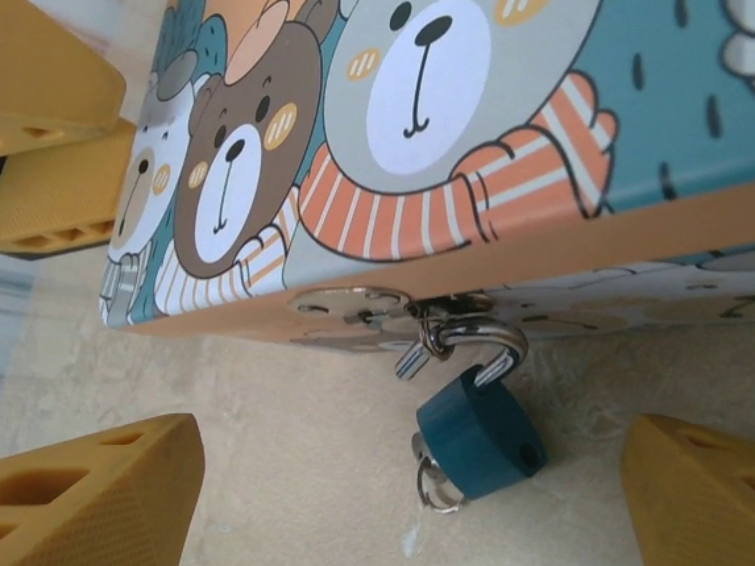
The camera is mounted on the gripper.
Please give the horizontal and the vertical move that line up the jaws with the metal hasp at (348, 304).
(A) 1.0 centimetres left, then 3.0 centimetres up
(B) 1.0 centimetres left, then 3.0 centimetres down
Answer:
A
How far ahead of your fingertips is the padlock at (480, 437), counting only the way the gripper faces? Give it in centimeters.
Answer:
0.7 centimetres.
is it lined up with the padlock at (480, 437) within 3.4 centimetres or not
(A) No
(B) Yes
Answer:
B
